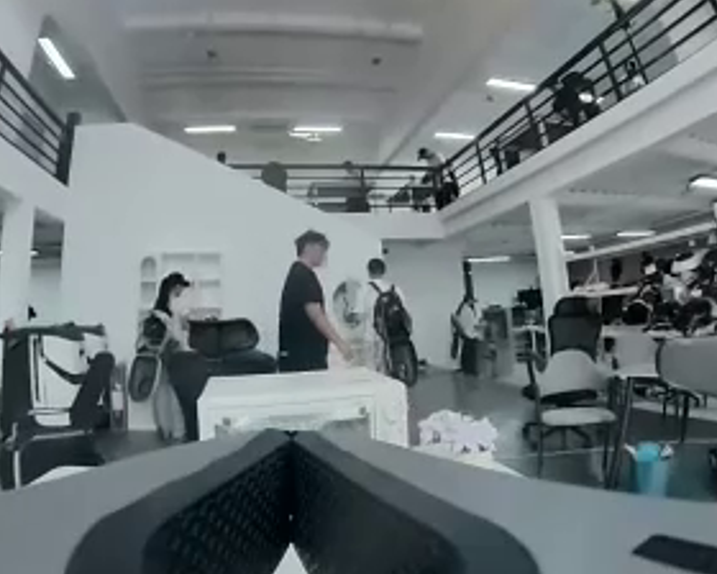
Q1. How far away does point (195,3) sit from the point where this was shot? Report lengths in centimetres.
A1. Roughly 490.6 centimetres.

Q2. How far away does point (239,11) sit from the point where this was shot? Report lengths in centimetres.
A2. Roughly 527.8 centimetres.

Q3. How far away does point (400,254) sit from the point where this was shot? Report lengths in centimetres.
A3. Roughly 765.2 centimetres.

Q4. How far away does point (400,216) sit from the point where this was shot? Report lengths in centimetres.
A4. Roughly 674.6 centimetres.

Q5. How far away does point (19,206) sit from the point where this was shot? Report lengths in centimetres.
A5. Roughly 299.7 centimetres.

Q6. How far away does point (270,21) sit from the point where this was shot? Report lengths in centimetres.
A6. Roughly 556.0 centimetres.

